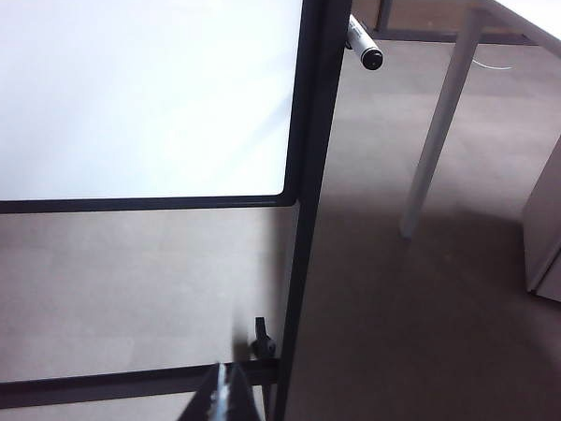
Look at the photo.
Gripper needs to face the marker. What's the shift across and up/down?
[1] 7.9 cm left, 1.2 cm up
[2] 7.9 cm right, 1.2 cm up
2
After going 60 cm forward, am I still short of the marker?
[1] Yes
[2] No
2
